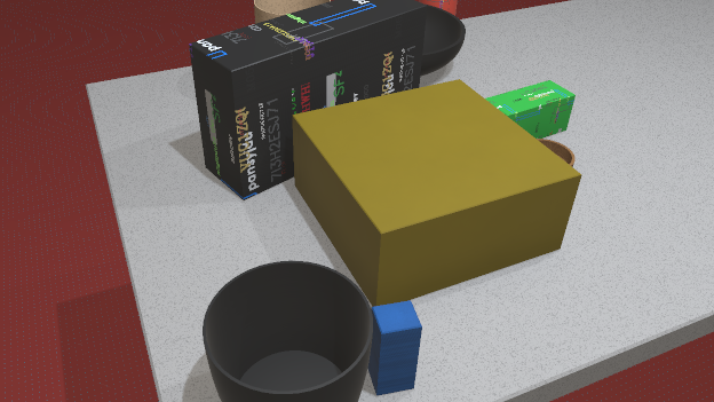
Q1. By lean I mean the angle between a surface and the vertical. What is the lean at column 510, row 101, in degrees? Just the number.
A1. 90

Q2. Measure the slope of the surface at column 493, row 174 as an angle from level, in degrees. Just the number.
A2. 0

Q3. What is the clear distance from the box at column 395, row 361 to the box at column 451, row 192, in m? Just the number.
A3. 0.049

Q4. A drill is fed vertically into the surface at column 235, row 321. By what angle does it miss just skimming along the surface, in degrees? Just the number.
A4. 6

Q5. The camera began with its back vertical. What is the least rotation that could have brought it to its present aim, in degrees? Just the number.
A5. 38

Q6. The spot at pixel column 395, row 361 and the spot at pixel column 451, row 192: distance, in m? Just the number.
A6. 0.137

